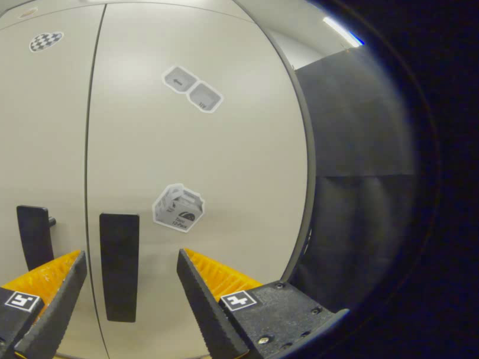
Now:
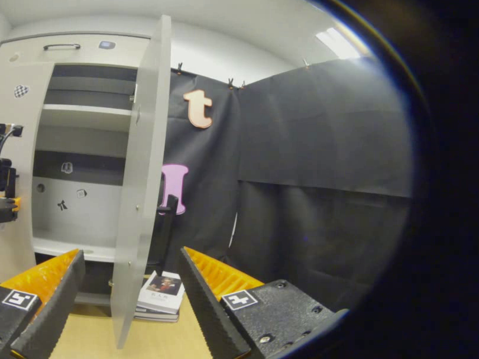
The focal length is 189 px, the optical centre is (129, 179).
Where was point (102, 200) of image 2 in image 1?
hidden
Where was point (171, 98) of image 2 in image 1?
hidden
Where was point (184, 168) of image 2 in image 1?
hidden
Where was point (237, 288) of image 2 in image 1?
on the gripper
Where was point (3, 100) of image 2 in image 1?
[12, 59]
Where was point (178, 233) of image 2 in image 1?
hidden
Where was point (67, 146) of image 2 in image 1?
hidden
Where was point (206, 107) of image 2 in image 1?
hidden
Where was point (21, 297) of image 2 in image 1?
on the gripper
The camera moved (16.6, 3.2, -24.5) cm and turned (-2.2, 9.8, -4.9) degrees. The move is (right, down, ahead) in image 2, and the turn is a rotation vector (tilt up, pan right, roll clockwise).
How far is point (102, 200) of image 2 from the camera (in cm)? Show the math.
Match in image 1: hidden, so can't triangulate
Depth ≈ 74.8 cm
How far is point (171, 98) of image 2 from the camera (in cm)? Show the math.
Match in image 1: hidden, so can't triangulate
Depth ≈ 96.3 cm
